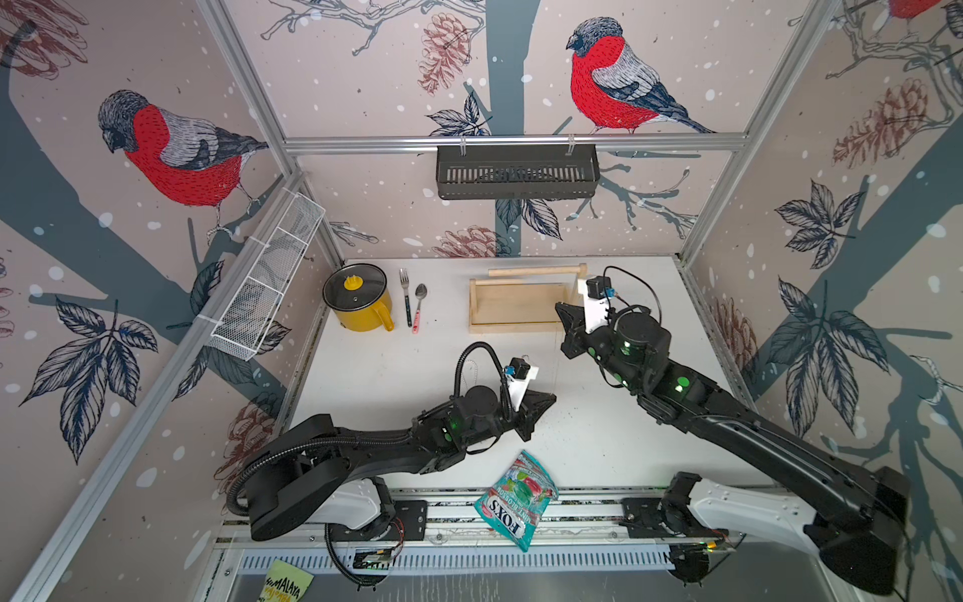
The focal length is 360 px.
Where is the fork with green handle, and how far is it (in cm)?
(403, 273), 117.8 cm
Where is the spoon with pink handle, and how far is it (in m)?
(421, 290), 1.130 m
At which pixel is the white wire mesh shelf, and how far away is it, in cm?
(240, 332), 73.3 cm
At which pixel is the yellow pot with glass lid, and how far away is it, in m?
(360, 296), 0.976 m
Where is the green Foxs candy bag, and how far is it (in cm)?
(527, 479), 76.1 cm
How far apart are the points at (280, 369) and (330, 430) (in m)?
0.601
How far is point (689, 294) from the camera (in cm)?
116.0
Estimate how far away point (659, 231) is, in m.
1.201
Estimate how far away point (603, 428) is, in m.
0.877
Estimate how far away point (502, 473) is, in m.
0.803
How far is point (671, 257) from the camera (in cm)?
123.6
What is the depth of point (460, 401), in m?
0.601
